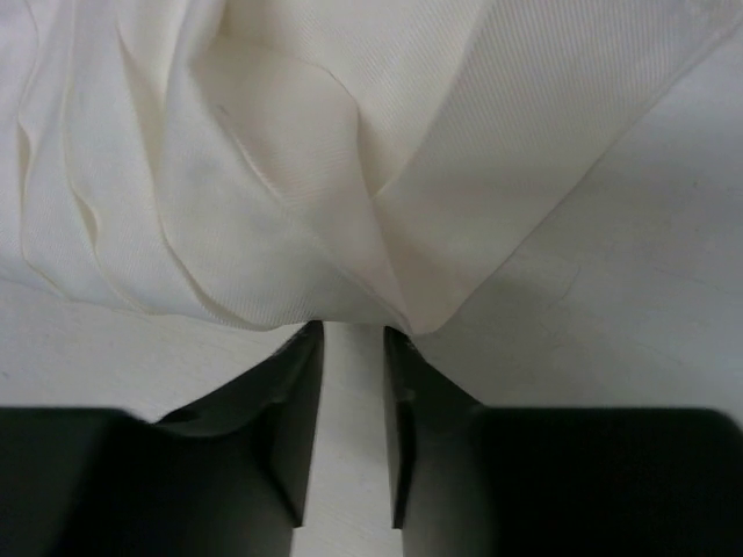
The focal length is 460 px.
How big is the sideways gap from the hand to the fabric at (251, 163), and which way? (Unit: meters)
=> Should be 0.022 m to the left.
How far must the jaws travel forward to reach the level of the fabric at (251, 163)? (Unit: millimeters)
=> Approximately 9 mm.
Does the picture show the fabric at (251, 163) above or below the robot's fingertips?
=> The fabric at (251, 163) appears above the robot's fingertips in the picture.
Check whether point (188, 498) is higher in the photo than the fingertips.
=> No.
